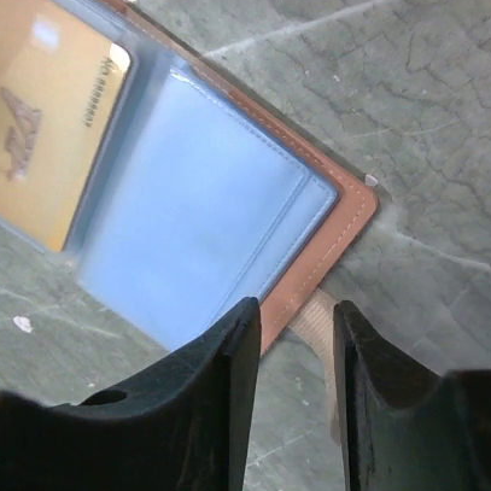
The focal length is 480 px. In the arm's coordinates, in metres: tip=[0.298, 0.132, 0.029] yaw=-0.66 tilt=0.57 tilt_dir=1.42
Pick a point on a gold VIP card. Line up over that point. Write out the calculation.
Gold VIP card: at (41, 77)
Where the gripper would land: (317, 284)
Error right in the picture ~ -0.091 m
Error up in the picture ~ 0.066 m
Picture right, in the arm's axes = (cos(yaw), sin(yaw)) = (cos(-0.66), sin(-0.66)) = (0.790, -0.613)
Picture up, in the arm's axes = (-sin(yaw), cos(yaw)) = (0.613, 0.790)
Move = error right * picture right + error up * picture up = -0.091 * (0.790, -0.613) + 0.066 * (0.613, 0.790) = (-0.031, 0.108) m
New position = tip + move = (0.298, 0.132) + (-0.031, 0.108) = (0.267, 0.240) m
Distance to move = sqrt((-0.031)**2 + 0.108**2) = 0.112 m
Lined up before the move (within 0.02 m)? 0.112 >= 0.02, so no
